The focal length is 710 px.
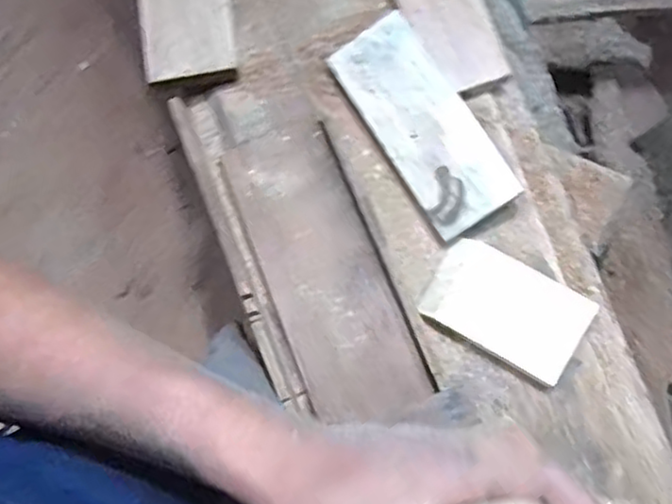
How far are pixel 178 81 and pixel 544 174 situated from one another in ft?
1.52

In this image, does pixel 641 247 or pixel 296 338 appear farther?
pixel 641 247

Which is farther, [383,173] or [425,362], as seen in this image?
[383,173]

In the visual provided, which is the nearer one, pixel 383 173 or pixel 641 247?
pixel 383 173

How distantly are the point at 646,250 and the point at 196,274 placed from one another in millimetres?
893

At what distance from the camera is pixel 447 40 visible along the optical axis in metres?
0.94

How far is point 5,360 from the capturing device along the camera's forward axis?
0.34m

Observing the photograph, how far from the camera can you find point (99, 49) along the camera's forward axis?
1.67 meters

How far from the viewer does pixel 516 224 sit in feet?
2.81

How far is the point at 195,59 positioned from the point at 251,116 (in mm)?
94

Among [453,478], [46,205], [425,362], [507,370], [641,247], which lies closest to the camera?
[453,478]

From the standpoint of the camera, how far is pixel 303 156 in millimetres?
824

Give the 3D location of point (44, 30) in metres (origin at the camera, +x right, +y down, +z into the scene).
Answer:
(-0.679, -0.516, 1.654)

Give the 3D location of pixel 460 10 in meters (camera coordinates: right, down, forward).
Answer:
(0.163, -0.316, 0.930)

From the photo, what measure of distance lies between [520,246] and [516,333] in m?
0.11

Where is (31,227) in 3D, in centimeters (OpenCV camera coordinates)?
(-67.4, -5.3, 157.1)

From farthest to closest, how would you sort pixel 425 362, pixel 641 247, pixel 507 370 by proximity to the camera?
pixel 641 247
pixel 507 370
pixel 425 362

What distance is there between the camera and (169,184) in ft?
5.12

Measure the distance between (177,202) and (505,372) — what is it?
36.65 inches

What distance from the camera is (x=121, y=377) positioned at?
0.33 meters

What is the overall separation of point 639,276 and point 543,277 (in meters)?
0.53

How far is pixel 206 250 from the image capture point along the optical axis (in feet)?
4.96

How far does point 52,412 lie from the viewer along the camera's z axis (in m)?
0.34
